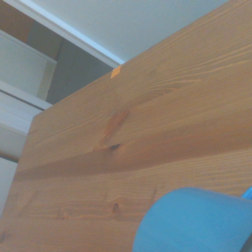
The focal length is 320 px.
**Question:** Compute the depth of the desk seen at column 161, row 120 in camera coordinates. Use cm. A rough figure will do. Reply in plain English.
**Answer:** The desk seen at column 161, row 120 appears at a camera distance of 33 cm.

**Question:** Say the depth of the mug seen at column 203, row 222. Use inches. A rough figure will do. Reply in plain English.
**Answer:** Measured from the camera, the mug seen at column 203, row 222 is 6 in away.

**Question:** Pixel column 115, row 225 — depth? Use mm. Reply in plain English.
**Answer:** From the lens, pixel column 115, row 225 is about 328 mm away.

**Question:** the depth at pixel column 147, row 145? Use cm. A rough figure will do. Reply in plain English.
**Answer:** In this image, the depth of pixel column 147, row 145 is roughly 34 cm.

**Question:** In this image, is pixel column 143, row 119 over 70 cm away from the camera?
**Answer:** No.

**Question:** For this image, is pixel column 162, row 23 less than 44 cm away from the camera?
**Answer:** No.

